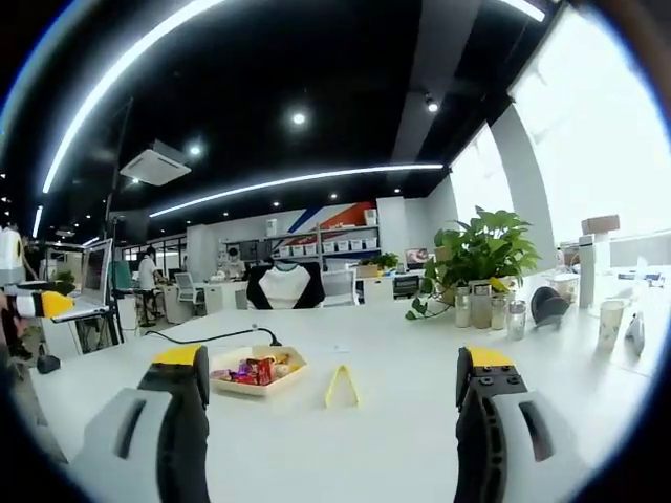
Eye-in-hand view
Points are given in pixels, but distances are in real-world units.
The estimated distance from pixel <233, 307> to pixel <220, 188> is 2.53 m.
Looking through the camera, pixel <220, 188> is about 4.16 m away.
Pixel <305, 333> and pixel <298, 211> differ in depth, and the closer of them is pixel <305, 333>.
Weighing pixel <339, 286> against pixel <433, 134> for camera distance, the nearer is pixel <339, 286>.
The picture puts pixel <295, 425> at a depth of 0.23 m.
